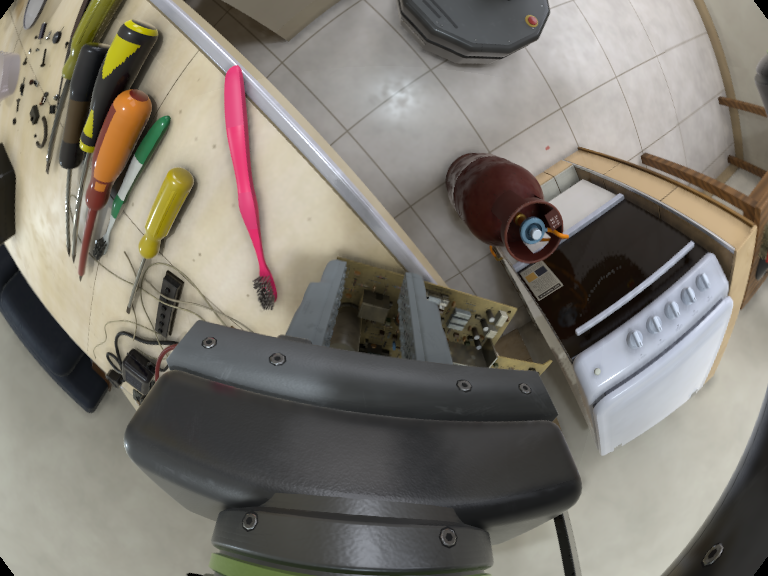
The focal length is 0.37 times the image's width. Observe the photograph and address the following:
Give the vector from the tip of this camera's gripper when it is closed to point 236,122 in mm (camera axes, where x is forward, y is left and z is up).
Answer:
(-24, 87, 101)

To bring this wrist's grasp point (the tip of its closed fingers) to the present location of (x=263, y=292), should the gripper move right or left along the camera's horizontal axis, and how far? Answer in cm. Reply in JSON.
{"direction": "left", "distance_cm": 8.7}

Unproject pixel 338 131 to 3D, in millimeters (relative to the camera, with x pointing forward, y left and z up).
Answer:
(1006, 183, 629)

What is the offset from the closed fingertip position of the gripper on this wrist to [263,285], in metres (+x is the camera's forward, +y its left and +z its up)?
(0.038, 0.086, -0.002)

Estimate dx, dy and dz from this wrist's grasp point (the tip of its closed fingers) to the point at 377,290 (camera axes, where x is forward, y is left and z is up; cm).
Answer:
(5.1, -0.1, -0.6)

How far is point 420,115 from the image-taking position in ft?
3.166

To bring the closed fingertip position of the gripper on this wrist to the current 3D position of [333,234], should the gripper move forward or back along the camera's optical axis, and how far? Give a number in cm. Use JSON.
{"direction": "forward", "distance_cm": 3.1}

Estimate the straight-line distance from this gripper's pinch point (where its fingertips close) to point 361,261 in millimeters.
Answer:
46

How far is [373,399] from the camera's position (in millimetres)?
64

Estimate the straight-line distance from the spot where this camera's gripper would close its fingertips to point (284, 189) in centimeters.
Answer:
8.9

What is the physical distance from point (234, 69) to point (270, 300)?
0.176 meters

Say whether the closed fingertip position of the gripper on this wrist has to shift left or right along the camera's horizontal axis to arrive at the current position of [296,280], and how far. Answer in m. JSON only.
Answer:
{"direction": "left", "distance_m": 0.063}

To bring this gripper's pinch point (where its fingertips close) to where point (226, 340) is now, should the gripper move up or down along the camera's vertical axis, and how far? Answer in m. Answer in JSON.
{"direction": "down", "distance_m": 0.018}

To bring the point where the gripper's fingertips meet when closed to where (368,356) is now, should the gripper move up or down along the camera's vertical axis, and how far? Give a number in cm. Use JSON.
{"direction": "down", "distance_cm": 2.3}

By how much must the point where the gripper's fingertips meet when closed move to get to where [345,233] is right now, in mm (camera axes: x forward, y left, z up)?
(30, 21, 34)

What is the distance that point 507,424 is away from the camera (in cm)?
6.2

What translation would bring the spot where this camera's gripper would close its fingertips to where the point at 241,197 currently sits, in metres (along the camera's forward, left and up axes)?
(0.005, 0.091, 0.058)

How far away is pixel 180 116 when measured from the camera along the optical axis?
5.50 inches
